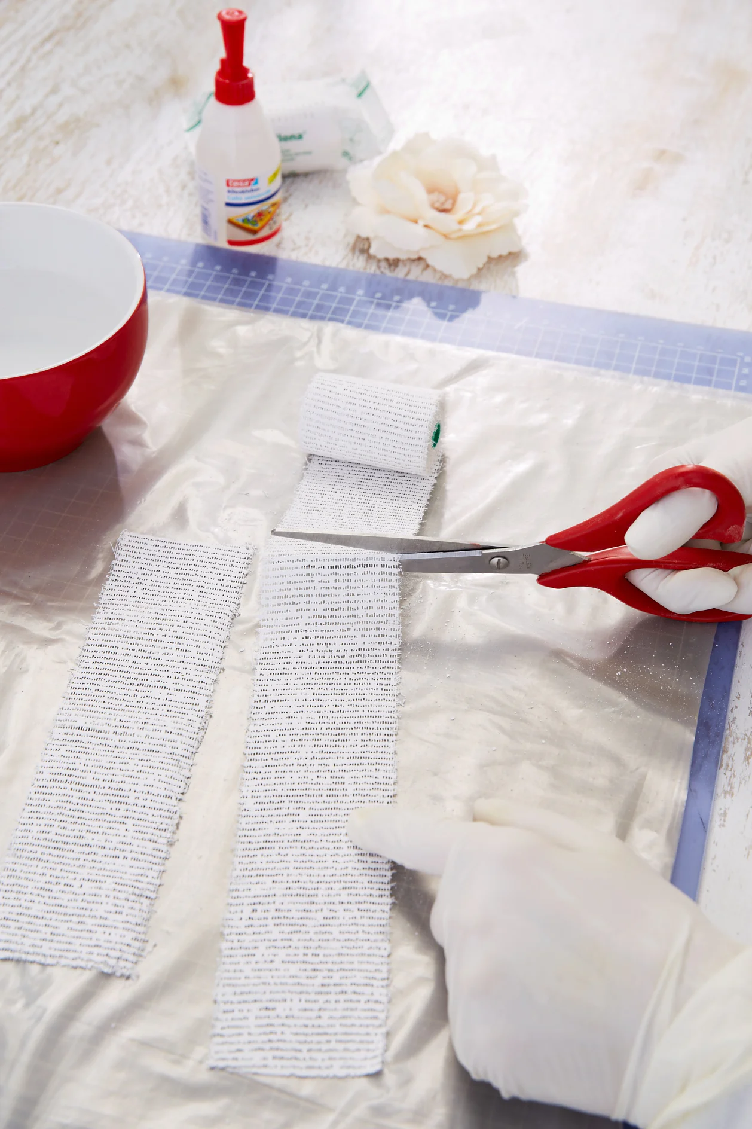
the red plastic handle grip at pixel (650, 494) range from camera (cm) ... 73.2
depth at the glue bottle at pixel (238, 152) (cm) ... 91.8
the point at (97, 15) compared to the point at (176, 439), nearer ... point at (176, 439)
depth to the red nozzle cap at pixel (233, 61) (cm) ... 89.8
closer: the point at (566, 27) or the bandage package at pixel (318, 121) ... bandage package at pixel (318, 121)
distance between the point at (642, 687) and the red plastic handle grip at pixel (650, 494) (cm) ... 10.4
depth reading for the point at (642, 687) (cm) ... 76.2
